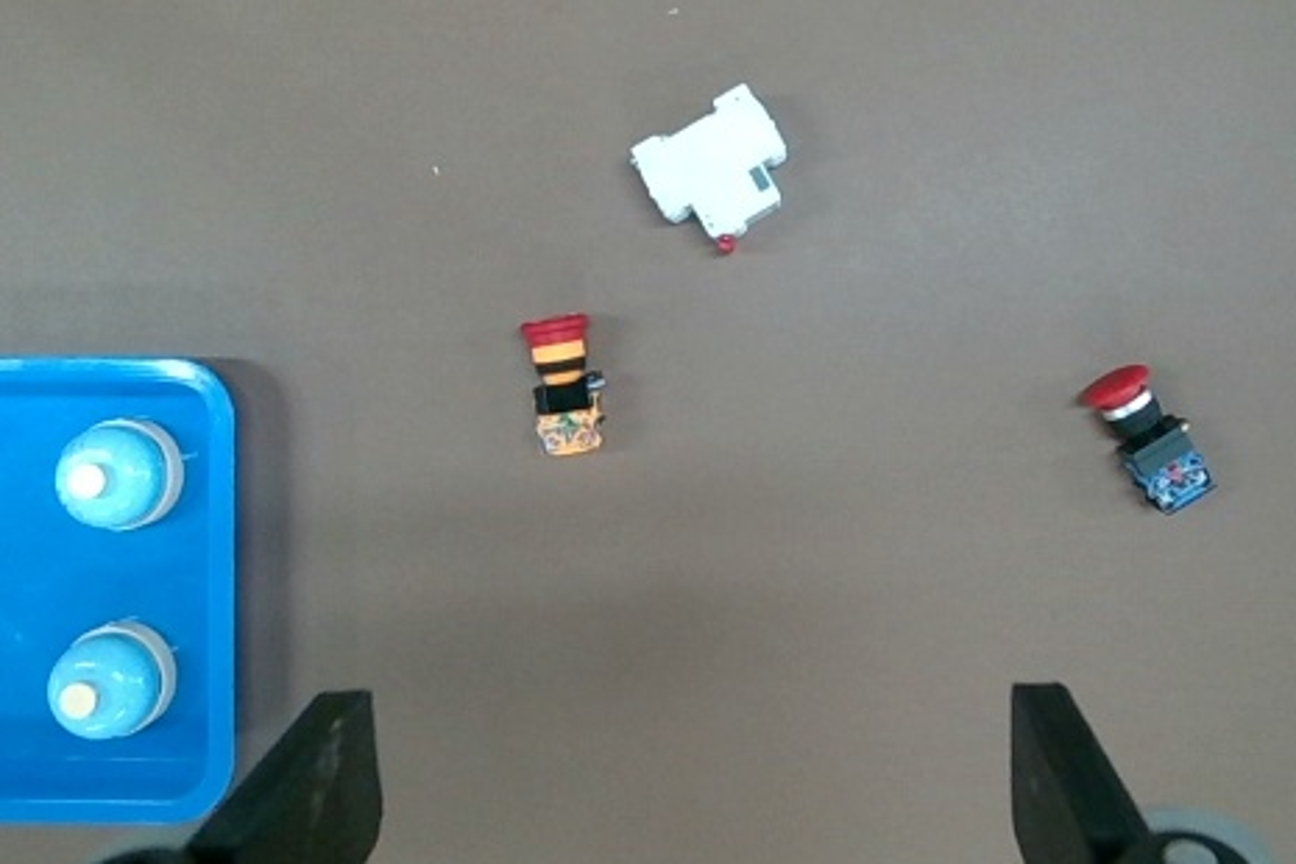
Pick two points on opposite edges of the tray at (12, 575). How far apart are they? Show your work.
Real size ≈ 25.9 cm
Opposite edges: (51, 360), (51, 820)
Apparent size = 820 − 360 = 460 px
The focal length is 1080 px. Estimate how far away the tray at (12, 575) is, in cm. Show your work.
Distance from the camera = focal length × real size ÷ apparent size = 1080 × 25.9 ÷ 460 = 60.8 cm
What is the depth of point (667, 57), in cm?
62.7
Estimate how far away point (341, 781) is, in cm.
13.7
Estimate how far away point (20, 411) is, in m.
0.636
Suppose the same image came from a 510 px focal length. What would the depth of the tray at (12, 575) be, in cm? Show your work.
Distance from the camera = focal length × real size ÷ apparent size = 510 × 25.9 ÷ 460 = 28.7 cm
